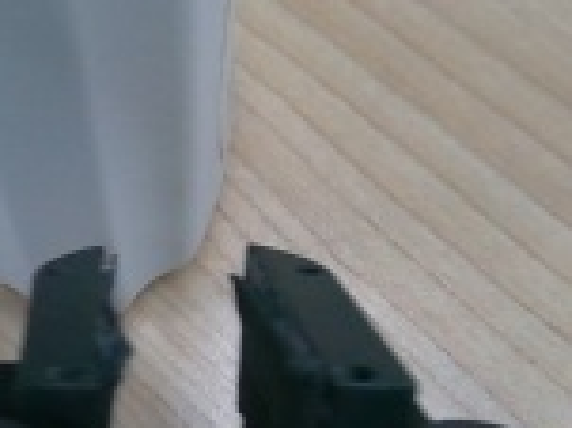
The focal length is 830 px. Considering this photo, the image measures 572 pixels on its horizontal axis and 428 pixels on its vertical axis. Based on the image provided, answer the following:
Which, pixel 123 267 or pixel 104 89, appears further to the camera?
pixel 123 267

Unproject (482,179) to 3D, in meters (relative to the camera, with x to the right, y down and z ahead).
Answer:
(0.035, -0.006, 0.164)

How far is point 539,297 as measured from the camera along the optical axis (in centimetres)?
15.2

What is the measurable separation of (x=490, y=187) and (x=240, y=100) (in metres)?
0.05

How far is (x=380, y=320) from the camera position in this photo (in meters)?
0.15

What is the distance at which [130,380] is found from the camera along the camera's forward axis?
13.8 cm

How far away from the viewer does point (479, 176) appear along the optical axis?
16.4 cm

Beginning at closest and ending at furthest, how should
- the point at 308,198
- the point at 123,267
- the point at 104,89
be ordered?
the point at 104,89
the point at 123,267
the point at 308,198

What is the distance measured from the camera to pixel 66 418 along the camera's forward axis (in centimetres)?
7.0

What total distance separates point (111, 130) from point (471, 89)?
88mm

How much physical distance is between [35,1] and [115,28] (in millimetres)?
11

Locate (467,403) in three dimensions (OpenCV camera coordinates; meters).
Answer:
(0.029, 0.031, 0.141)

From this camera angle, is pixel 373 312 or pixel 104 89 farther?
pixel 373 312

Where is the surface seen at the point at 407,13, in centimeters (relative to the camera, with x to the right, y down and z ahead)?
(2.4, -4.2, 18.5)

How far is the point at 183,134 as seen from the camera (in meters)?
0.12

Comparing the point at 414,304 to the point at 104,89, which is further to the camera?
the point at 414,304

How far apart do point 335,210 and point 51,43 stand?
7.6 cm

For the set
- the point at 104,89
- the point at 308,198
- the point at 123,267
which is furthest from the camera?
the point at 308,198

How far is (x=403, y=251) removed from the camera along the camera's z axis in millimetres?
155

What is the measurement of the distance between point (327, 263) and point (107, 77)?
63 millimetres

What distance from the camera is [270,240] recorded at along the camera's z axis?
0.15 metres

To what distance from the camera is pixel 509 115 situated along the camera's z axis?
0.566 feet
